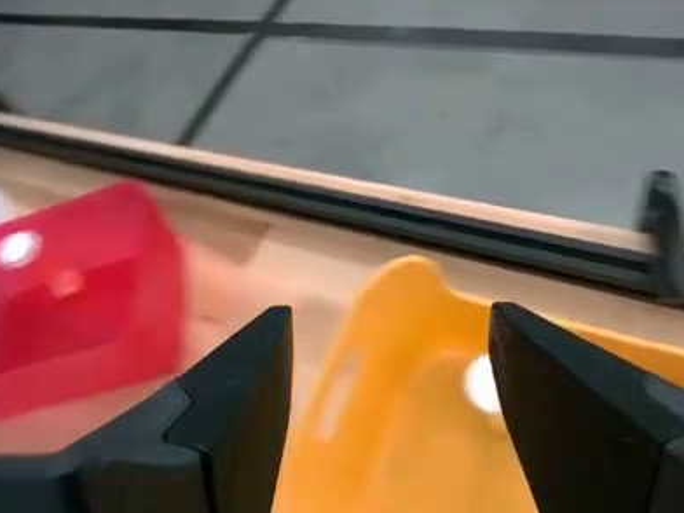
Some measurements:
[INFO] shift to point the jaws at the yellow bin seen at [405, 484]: 2 centimeters right, 17 centimeters down.
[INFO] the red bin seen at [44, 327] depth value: 44 centimeters.
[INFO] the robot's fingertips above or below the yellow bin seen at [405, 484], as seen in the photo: Above.
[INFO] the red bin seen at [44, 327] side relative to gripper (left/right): Left.
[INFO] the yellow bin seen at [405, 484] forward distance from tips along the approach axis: 14 centimeters.
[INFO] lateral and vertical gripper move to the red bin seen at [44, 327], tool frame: 25 centimeters left, 16 centimeters down.
